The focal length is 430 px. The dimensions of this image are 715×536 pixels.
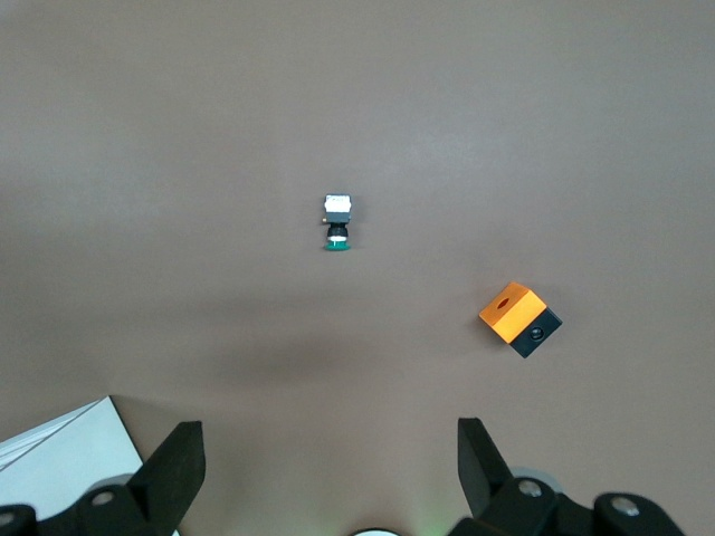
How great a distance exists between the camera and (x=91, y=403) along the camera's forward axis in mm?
669

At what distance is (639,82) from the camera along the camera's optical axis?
59.8cm

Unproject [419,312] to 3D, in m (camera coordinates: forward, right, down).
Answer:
(0.650, 0.089, 0.064)

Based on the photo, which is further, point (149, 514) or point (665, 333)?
point (665, 333)

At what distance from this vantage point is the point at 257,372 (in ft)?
2.190

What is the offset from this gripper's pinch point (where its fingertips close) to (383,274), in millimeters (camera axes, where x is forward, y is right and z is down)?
(479, 46, -53)

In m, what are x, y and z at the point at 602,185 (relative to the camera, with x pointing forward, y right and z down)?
(0.619, 0.350, -0.121)

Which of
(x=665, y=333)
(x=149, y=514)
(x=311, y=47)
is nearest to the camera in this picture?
(x=149, y=514)

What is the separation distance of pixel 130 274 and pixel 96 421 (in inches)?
8.64

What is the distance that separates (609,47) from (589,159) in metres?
0.152

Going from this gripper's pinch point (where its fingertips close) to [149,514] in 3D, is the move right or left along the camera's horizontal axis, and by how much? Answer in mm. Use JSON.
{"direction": "left", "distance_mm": 46}

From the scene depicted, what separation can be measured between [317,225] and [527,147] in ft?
1.052

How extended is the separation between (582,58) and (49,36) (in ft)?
2.458

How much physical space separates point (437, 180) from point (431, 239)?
86 mm

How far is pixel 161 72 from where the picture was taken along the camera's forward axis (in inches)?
24.01

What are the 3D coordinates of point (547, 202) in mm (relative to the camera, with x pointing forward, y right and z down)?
(624, 272, -97)

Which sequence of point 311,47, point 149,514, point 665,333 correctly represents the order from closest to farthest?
point 149,514 < point 311,47 < point 665,333

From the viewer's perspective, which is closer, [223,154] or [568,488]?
[223,154]

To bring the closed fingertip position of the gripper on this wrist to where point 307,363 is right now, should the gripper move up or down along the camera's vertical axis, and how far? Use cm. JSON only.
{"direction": "down", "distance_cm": 8.4}

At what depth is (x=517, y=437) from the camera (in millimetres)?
675

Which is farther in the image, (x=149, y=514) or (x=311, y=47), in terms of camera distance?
(x=311, y=47)

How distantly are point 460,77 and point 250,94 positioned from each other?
0.975 ft

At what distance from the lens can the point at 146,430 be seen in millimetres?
683

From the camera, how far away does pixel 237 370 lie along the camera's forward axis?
2.190 ft

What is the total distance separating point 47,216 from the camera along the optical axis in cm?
64.1

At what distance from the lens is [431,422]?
2.213ft

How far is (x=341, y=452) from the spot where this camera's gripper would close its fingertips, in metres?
0.569
